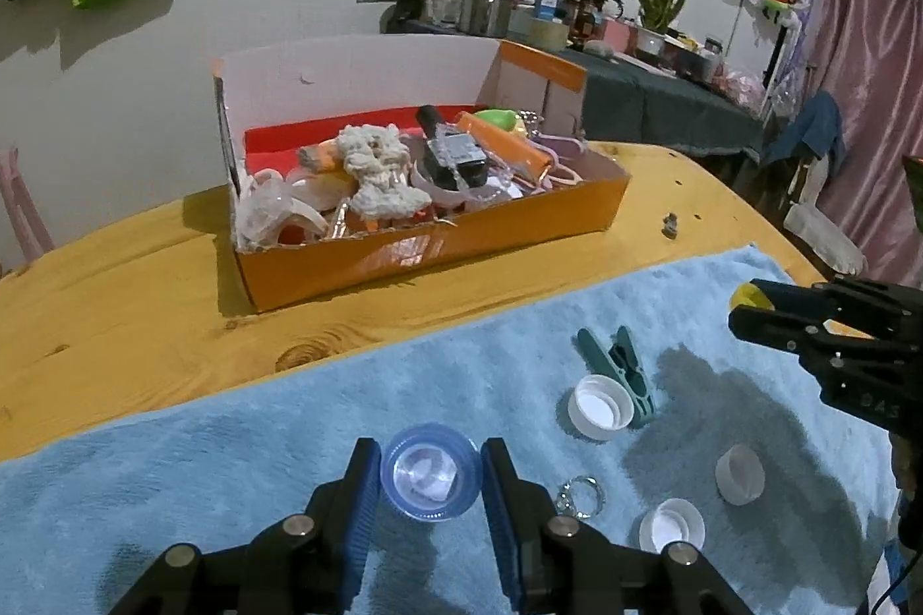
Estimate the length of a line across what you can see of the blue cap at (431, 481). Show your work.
Real span: about 3.2 cm
Opposite edges: (431, 422), (431, 523)
Span in the image = 523 - 422 = 101 px
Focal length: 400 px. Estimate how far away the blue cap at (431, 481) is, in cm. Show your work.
Depth = focal length * real span / span in the image = 400 * 3.2 / 101 = 12.7 cm
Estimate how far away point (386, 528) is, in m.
0.149
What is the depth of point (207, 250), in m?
0.252
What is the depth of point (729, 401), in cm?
19.9
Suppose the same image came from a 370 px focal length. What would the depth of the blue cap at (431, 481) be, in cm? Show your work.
Depth = focal length * real span / span in the image = 370 * 3.2 / 101 = 11.7 cm
